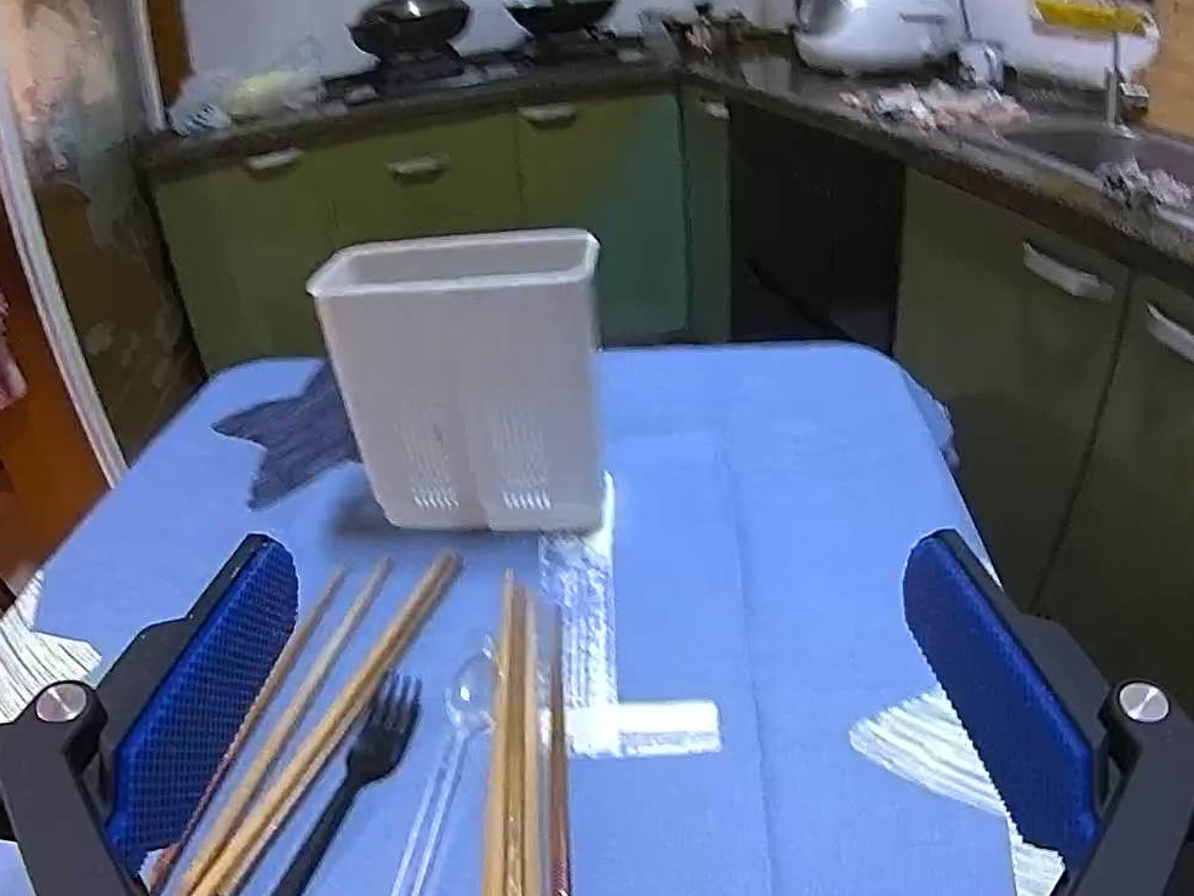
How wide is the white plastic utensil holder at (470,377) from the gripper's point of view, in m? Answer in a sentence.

To fit around the white plastic utensil holder at (470,377), the fingers should spread 0.14 m.

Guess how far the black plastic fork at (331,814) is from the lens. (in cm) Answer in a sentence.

The estimated depth of the black plastic fork at (331,814) from the camera is 26 cm.

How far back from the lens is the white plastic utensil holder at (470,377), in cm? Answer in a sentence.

The camera sees the white plastic utensil holder at (470,377) at a depth of 37 cm.

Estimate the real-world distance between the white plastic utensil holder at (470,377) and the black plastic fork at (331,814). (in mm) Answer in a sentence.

The distance from the white plastic utensil holder at (470,377) to the black plastic fork at (331,814) is 221 mm.

